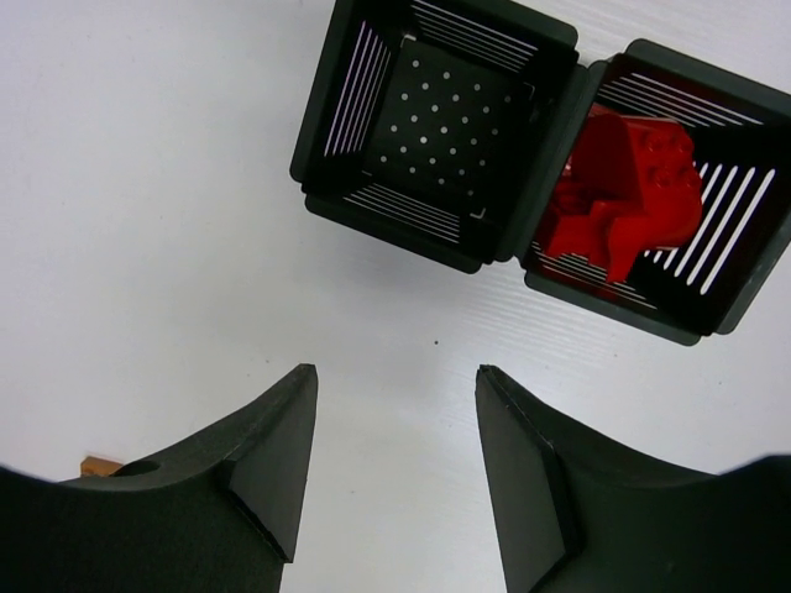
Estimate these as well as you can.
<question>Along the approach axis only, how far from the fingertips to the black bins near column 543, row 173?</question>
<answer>2.3 in</answer>
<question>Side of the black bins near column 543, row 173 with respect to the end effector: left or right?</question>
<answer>right</answer>
